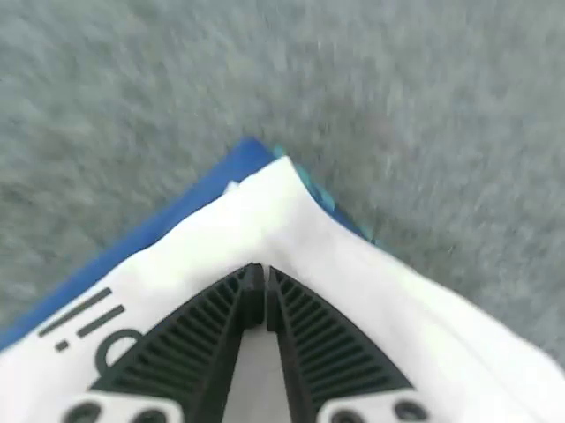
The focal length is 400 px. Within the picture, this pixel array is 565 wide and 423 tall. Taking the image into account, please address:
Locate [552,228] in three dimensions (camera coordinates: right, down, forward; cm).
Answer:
(16.0, 1.0, 24.4)

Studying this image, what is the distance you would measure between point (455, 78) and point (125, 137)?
187 mm

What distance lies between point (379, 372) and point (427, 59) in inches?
7.82

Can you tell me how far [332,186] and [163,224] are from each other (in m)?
0.093

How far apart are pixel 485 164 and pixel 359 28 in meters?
0.106

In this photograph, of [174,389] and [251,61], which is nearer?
[174,389]

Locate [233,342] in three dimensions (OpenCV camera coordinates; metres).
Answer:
(-0.015, 0.035, 0.106)

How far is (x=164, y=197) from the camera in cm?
16.5

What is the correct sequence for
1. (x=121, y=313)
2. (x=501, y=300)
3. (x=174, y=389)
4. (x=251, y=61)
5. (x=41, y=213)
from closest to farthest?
(x=174, y=389) → (x=121, y=313) → (x=41, y=213) → (x=251, y=61) → (x=501, y=300)

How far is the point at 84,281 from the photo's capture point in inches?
4.68

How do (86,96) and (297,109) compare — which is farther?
(297,109)

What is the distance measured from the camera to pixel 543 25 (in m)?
0.274

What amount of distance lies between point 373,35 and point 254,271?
0.524 ft

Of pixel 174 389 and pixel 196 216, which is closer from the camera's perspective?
pixel 174 389

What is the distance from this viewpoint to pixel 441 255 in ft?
0.696

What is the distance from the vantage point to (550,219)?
24.5 centimetres

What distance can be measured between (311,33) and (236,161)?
0.106 metres

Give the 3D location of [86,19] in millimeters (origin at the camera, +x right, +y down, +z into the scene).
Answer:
(-86, -80, 166)

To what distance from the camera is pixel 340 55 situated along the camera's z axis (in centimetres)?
20.9

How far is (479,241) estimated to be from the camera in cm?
22.3

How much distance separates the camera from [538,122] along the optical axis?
0.257m

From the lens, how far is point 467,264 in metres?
0.217

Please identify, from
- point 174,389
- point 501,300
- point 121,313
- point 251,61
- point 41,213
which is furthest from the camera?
point 501,300
